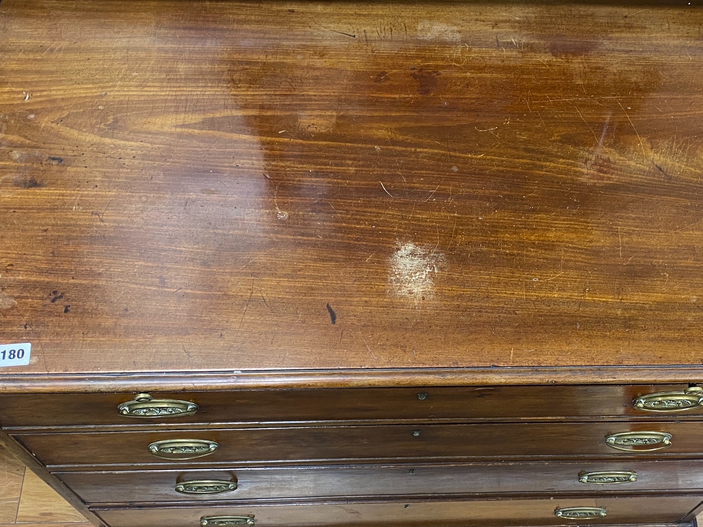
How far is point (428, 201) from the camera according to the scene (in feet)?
3.13

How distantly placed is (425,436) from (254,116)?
19.4 inches

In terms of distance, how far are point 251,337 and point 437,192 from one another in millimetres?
294

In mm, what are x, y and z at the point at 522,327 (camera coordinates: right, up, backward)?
(199, -74, -865)

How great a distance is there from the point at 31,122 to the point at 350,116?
0.41 m

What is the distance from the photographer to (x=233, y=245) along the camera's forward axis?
0.93 metres

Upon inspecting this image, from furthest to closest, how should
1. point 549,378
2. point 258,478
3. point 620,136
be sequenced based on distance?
point 258,478 > point 620,136 > point 549,378

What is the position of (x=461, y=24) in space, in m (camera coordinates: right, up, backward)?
(0.16, 0.35, -1.10)

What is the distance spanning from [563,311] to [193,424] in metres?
0.50

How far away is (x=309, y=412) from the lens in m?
0.98

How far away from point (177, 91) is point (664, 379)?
724 mm

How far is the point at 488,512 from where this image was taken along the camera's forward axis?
133 centimetres

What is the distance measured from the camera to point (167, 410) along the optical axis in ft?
3.09

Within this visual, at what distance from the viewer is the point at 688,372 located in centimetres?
83

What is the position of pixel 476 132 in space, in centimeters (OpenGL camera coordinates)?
(17, 17, -100)

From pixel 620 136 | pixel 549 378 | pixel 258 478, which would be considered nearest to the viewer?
pixel 549 378

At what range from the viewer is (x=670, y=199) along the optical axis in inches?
36.8

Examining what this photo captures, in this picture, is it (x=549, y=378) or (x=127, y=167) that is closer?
(x=549, y=378)

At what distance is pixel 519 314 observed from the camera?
0.87 meters

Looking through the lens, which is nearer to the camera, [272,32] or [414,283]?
[414,283]

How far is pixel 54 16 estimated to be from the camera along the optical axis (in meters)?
1.13

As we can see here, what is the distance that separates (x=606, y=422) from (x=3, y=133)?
0.88 m
